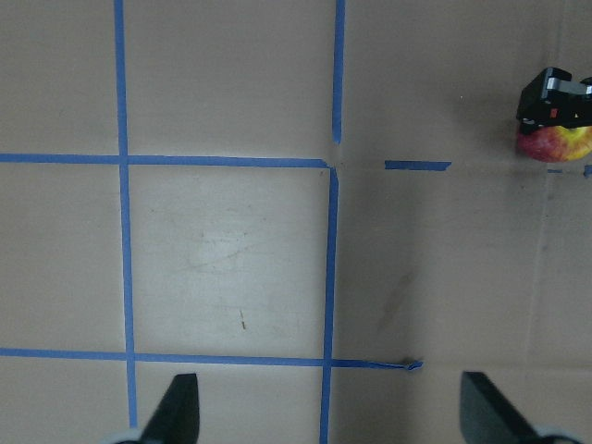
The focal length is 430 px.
[request] If the gripper were to line up with the wrinkled red apple, would it shift left or right?
[reply] Right.
[request] Would moving the gripper 600 mm in its pointing direction leave it still before the wrinkled red apple?
[reply] No.
[request] Up or down from the gripper's aim in the wrist cam: how far to the wrinkled red apple in mm?
[reply] Up by 108 mm.
